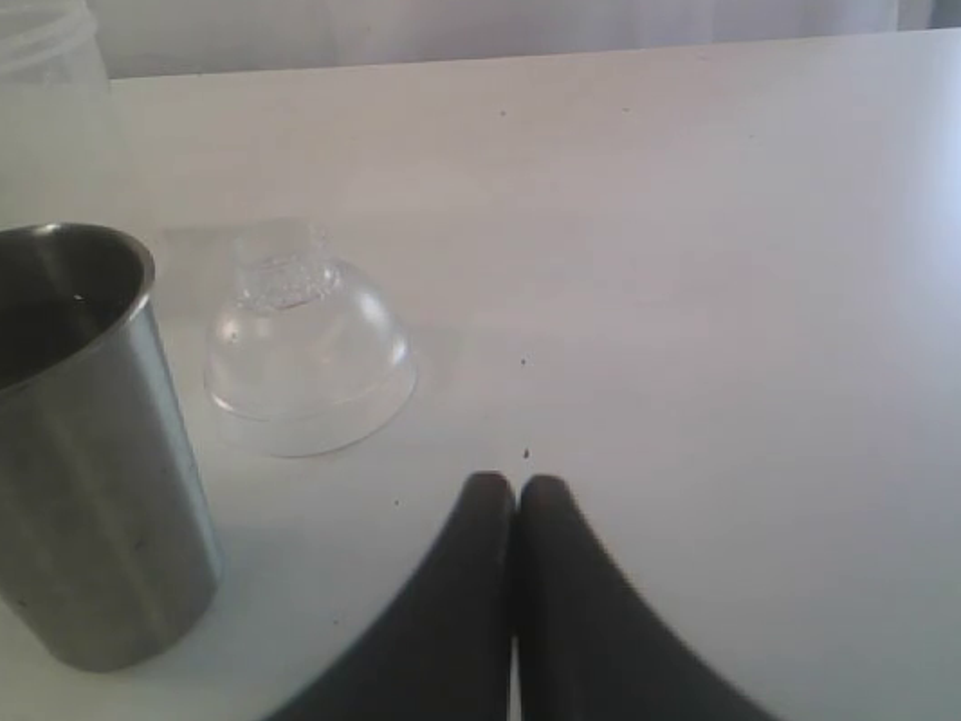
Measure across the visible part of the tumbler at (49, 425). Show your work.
Real size ≈ 14.5 cm
Endpoints: (6, 231), (105, 671)
Size in the image = √((105 - 6)² + (671 - 231)²) = 451 px
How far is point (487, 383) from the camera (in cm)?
40.2
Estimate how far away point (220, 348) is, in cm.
37.8
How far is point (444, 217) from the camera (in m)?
0.531
